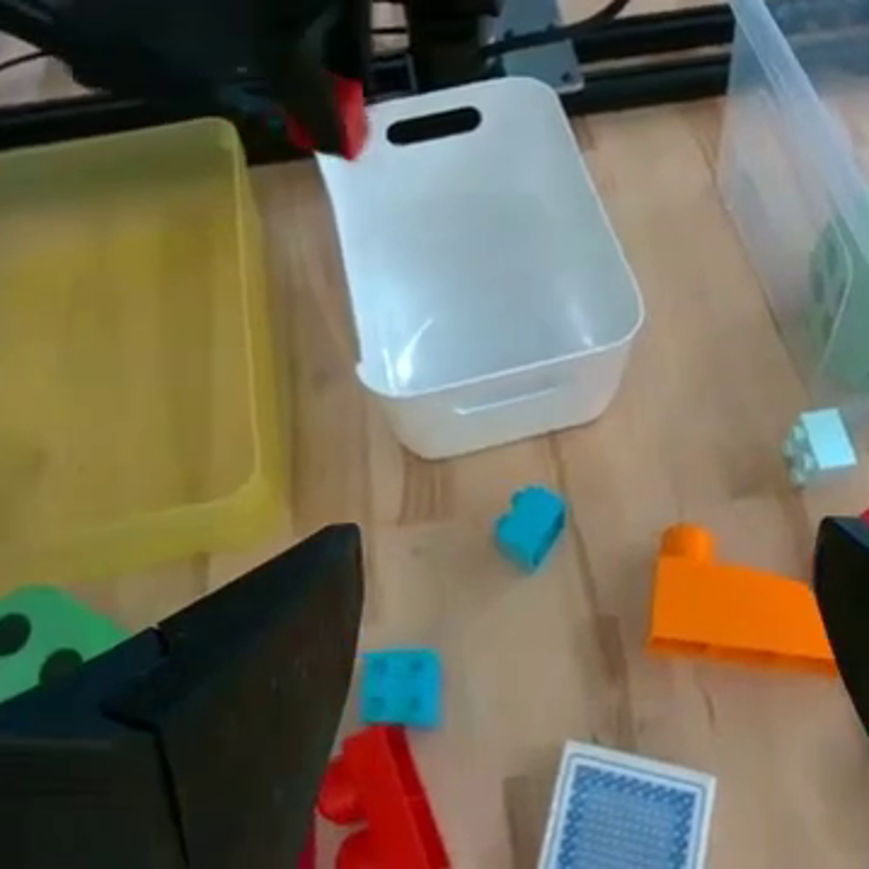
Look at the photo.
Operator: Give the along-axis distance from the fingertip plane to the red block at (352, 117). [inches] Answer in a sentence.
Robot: To be level with the red block at (352, 117), the gripper must still advance 11.1 inches.
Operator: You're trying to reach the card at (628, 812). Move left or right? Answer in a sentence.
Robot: With the gripper as reference, the card at (628, 812) sits to the right.
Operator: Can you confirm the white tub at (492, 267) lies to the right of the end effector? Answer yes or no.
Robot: no
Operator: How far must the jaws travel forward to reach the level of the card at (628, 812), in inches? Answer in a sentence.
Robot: The card at (628, 812) lies ahead of the gripper tips, along the gripper axis, by 6.1 inches.
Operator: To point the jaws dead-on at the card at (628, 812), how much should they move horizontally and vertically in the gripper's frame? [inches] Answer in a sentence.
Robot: It's 1.1 inches to the right and 8.1 inches down in the gripper's frame.
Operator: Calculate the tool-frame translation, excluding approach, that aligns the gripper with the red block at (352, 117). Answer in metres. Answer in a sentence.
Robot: The gripper should go 0.091 metres to the left and 0.063 metres up.
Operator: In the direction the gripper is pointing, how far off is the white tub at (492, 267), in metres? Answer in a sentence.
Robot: The forward offset of the white tub at (492, 267) from the gripper's fingertips along the approach axis is 0.393 metres.
